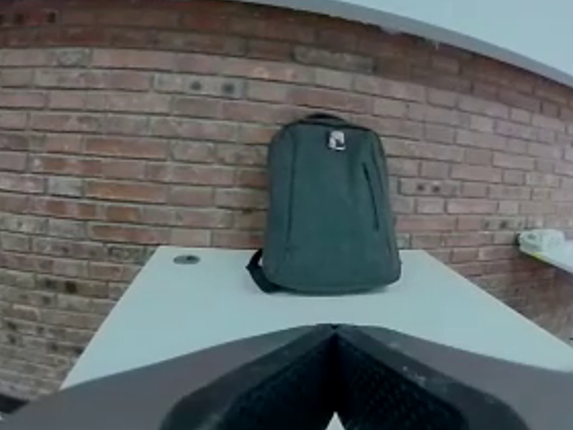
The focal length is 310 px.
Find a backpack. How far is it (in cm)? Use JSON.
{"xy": [330, 207], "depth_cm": 62.0}
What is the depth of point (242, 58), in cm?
76.9
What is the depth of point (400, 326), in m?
0.519
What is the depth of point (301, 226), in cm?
59.6
